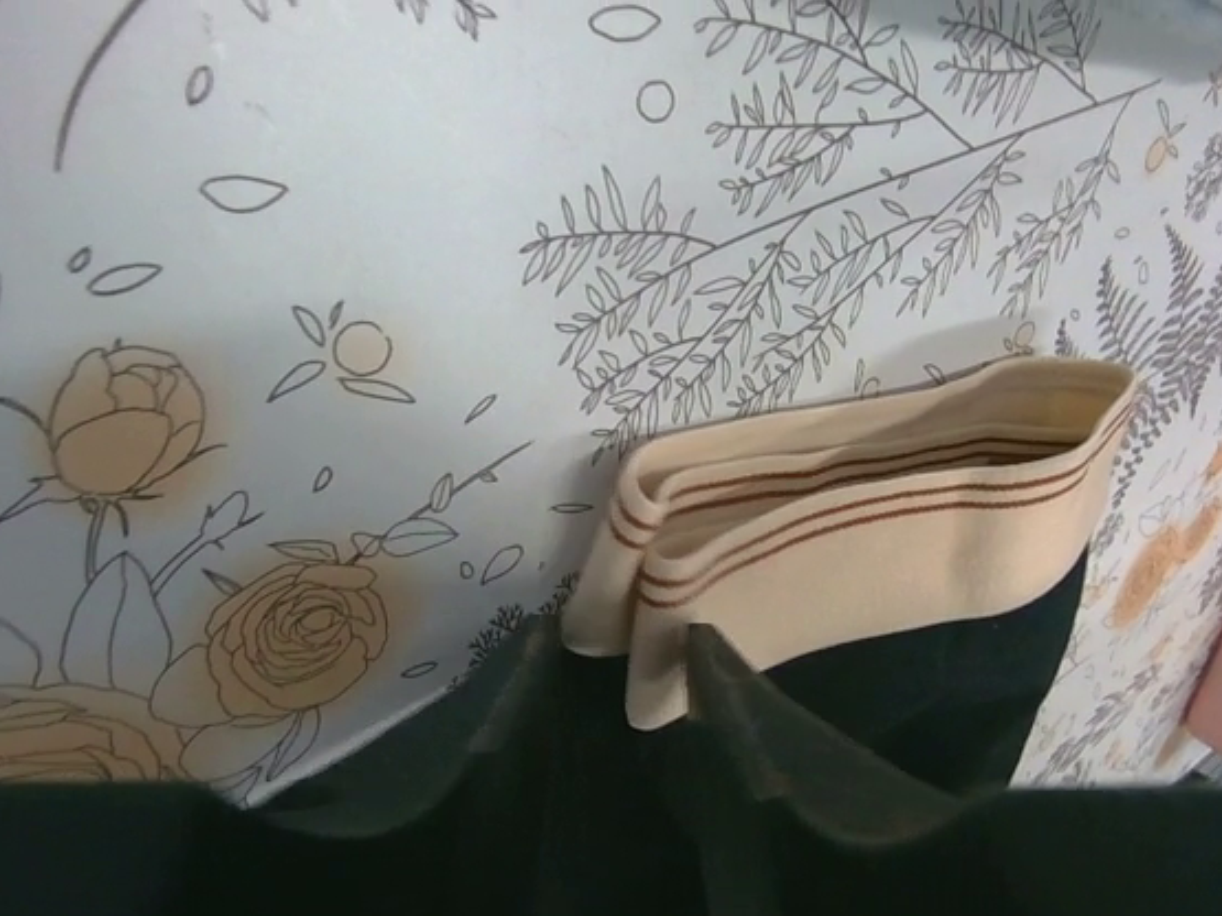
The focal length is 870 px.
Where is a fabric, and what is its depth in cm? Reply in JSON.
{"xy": [804, 531], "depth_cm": 15.3}
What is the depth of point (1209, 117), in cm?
21.8
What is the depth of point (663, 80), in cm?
12.3
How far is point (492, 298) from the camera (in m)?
0.12
